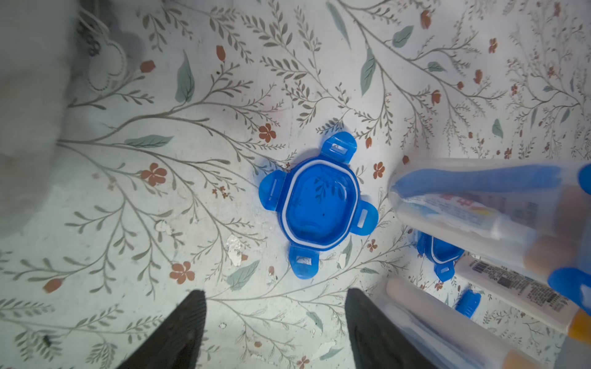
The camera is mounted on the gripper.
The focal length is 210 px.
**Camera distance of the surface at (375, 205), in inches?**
around 8.5 in

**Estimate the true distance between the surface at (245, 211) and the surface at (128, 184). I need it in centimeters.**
around 8.3 cm

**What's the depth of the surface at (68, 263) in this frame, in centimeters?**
around 13.7 cm

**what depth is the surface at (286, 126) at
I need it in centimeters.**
around 17.0 cm

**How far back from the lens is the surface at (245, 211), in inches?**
around 6.7 in

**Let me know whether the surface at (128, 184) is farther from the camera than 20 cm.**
no

